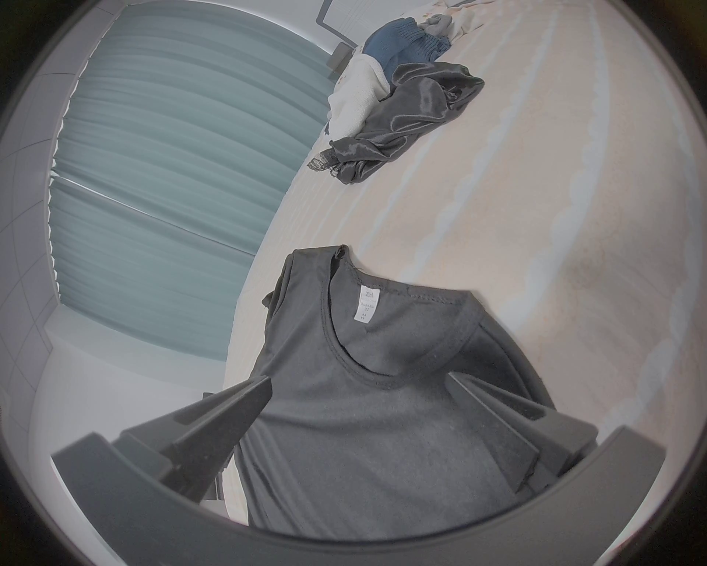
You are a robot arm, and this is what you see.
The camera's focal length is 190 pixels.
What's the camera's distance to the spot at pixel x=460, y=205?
12.4 cm.
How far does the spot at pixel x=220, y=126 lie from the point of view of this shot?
It's about 94.3 cm away.
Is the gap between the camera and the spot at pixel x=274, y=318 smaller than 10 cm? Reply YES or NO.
NO
